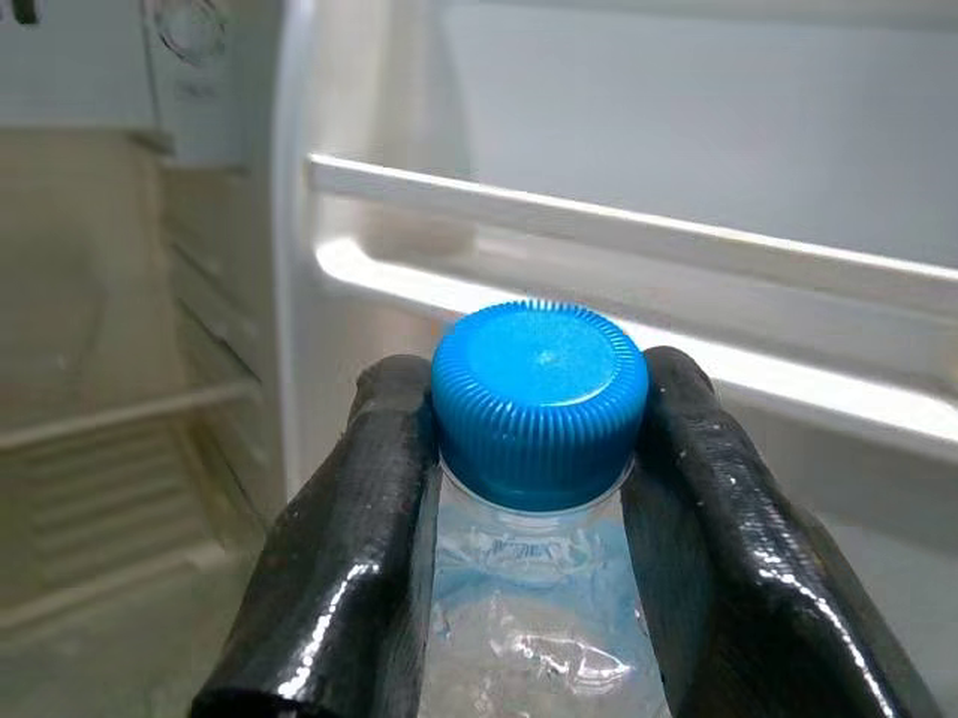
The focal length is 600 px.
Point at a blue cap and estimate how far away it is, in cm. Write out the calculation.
Location: (541, 385)
Edge pixels: (434, 406), (642, 406)
Size in the image = 642 - 434 = 208 px
Physical size ≈ 2.8 cm
Depth = focal length · physical size / size in the image = 600 · 2.8 / 208 = 8.1 cm
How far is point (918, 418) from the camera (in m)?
0.18
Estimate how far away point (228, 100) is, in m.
0.41
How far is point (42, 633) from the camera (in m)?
0.48
